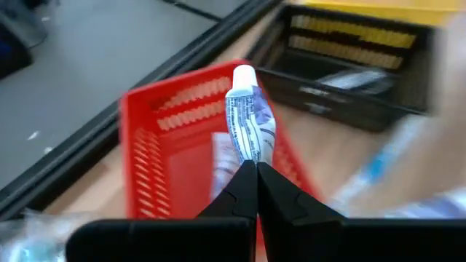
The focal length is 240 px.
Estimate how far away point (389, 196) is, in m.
0.187
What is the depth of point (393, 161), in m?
0.203
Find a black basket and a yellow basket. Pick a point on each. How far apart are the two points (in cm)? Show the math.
Black basket: pixel (317, 43), depth ≈ 27.5 cm
Yellow basket: pixel (427, 12), depth ≈ 23.1 cm
Offset in the image plane ≈ 9.5 cm
Depth offset = 27.5 − 23.1 = 4.4 cm
Distance = √(offset in the image plane² + depth offset²) = √(9.5² + 4.4²) = 10.5 cm
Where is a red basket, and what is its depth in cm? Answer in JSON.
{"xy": [172, 109], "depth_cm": 22.0}
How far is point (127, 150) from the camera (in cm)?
16.7
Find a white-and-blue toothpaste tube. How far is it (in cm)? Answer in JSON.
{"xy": [368, 177], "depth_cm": 18.8}
